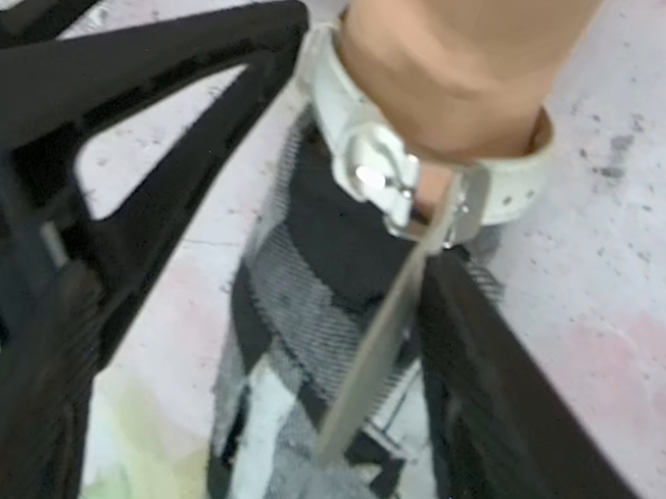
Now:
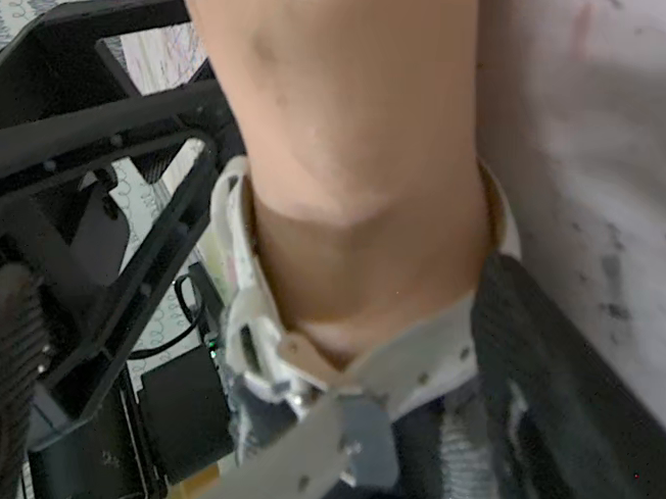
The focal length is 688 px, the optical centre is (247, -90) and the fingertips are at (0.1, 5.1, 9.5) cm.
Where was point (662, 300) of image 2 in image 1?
[662, 161]
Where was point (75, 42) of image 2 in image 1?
out of view
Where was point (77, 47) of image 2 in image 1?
out of view
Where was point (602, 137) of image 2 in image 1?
[665, 58]
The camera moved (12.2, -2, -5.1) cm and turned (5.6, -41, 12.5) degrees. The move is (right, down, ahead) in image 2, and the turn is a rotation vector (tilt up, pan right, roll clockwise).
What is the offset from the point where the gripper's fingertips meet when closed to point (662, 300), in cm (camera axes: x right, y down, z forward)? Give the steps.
Same point in image 1: (662, 161)
Lens distortion: small
With the camera's turn undone = (662, 161) rotated by (-5.6, 41, -12.5) degrees = (2859, 426)
Parallax in x = 2859 - 662 = 2197 px
Pixels from centre = 2859 - 247 = 2612 px
Depth = (focal length * move right - pixels from centre * move ahead) / parallax = (688 * 12.2 - 2612 * (-5.1)) / 2197 = (8393.6 - (-13321.2)) / 2197 = 21714.8 / 2197 = 9.9 cm
Right of the camera: about 6.0 cm
Down from the camera: about 5.3 cm
From the fingertips = (right, down, depth) - fingertips = (6.0, 5.3, 9.9) - (0.1, 5.1, 9.5) = (5.9, 0.2, 0.4) cm
Between the fingers? no
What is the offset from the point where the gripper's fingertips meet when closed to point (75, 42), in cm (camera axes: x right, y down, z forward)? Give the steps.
Same point in image 1: out of view, so can't triangulate
Estimated depth: about 22.9 cm
Right of the camera: about -5.8 cm
Down from the camera: about 4.1 cm
From the fingertips = (right, down, depth) - fingertips = (-5.8, 4.1, 22.9) - (0.1, 5.1, 9.5) = (-5.9, -1.0, 13.4) cm
Between the fingers? no
